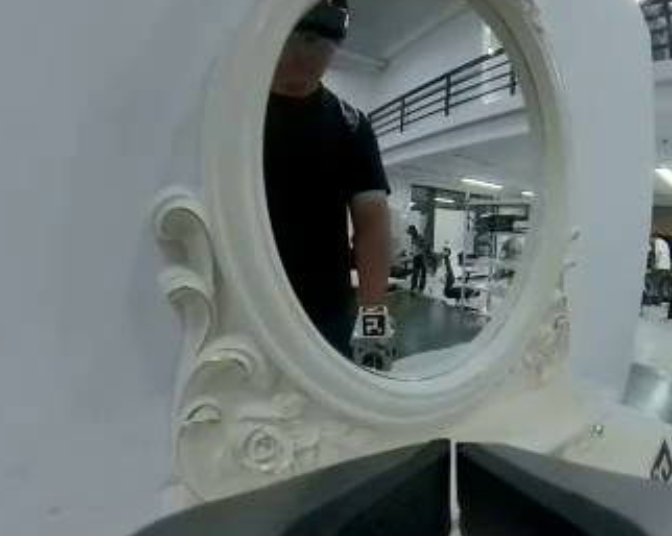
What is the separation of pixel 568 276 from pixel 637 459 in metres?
0.391

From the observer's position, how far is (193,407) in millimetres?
285

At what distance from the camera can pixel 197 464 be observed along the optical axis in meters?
0.285

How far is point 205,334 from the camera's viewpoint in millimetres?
284

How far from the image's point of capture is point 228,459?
294mm

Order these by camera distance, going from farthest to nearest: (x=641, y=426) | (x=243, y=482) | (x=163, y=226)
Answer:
(x=641, y=426)
(x=243, y=482)
(x=163, y=226)

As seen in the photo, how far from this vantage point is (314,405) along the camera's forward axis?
1.081 feet

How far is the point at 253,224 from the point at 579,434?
54.2 centimetres

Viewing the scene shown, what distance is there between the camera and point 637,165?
0.642 m

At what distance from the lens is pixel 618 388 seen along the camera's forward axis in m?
0.810

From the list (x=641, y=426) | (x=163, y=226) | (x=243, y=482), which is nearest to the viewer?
(x=163, y=226)

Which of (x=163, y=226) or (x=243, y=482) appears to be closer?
(x=163, y=226)

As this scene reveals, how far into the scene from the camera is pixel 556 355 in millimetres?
497

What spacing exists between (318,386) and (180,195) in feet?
0.705

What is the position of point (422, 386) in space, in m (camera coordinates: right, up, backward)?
(0.109, -0.160, -0.392)

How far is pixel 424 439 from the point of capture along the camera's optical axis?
40.3cm

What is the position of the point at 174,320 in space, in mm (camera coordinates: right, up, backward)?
(-156, -47, -305)

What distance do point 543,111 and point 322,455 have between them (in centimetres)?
61.8

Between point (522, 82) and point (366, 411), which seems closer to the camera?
point (366, 411)

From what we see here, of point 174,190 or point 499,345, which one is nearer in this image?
point 174,190

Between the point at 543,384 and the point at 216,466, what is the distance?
573 millimetres

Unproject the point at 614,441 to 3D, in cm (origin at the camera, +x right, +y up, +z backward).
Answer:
(52.4, -35.2, -40.2)

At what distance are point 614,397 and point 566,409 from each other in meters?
0.124
